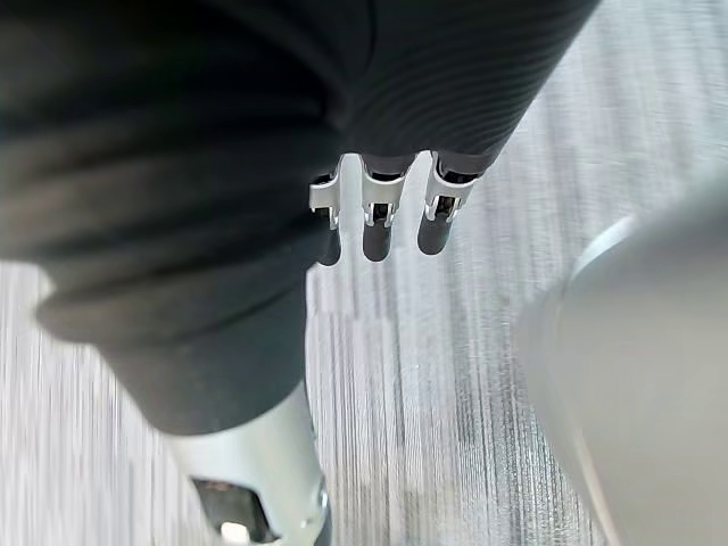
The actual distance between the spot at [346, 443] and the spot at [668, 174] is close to 0.65 m.
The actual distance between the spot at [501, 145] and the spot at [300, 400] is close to 0.09 m.
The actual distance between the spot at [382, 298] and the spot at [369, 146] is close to 0.55 m.
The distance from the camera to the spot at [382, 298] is 0.63 m.
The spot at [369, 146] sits 0.08 m from the camera.
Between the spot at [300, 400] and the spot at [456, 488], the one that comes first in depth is the spot at [300, 400].
